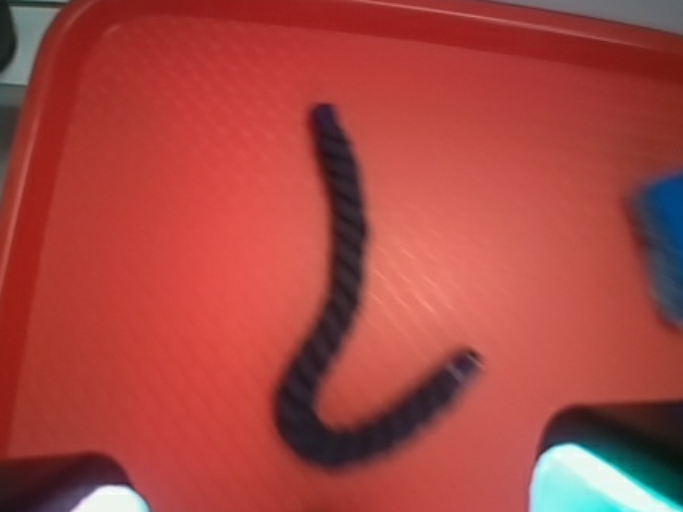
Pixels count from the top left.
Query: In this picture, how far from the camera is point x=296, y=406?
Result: About 222 millimeters
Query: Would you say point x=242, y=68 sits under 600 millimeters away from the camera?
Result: Yes
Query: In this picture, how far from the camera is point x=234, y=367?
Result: About 232 millimeters
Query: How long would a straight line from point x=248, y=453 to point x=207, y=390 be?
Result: About 33 millimeters
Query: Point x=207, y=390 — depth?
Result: About 230 millimeters
